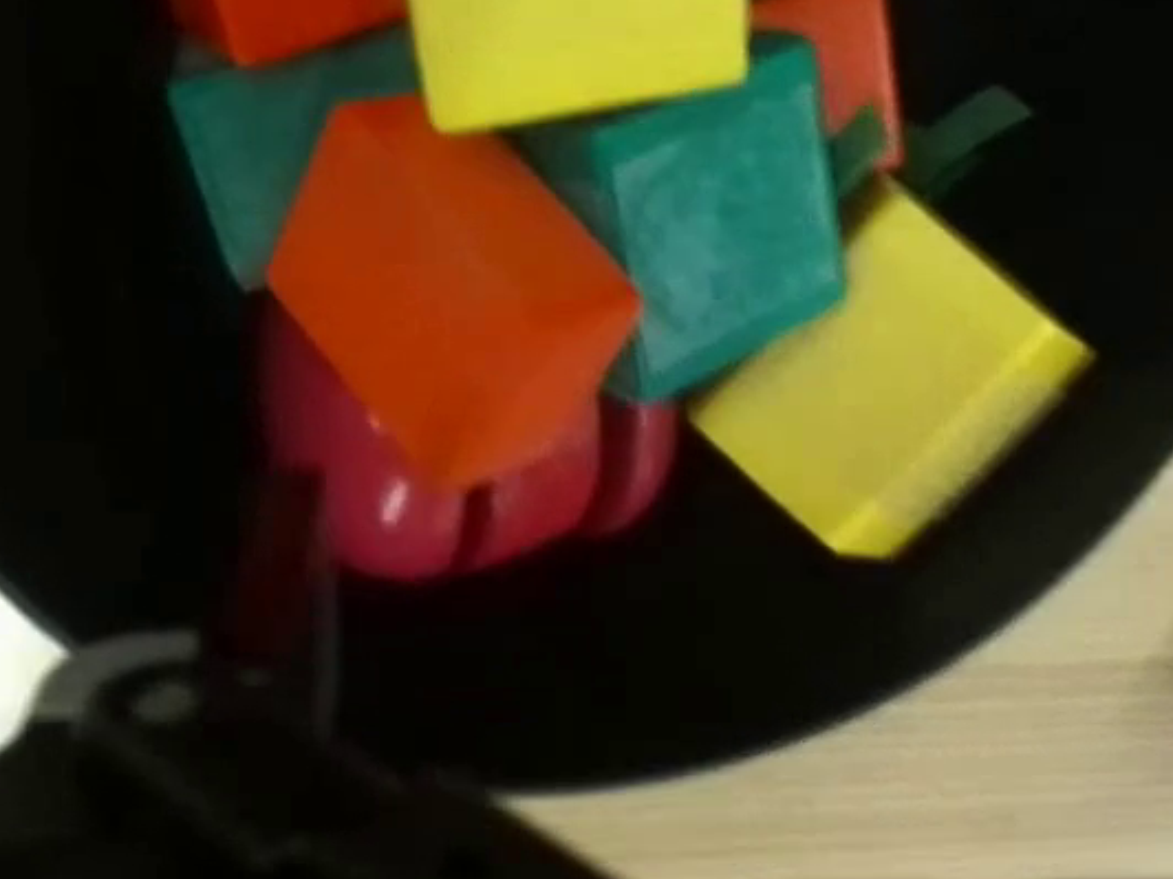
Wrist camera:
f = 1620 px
What is the distance between the green block located at (730, 216) and the tilted yellow block located at (883, 369), measured point to point? Best guess: 3.7cm.
how wide the orange block located at (444, 294) is? I'd estimate 4.2cm.
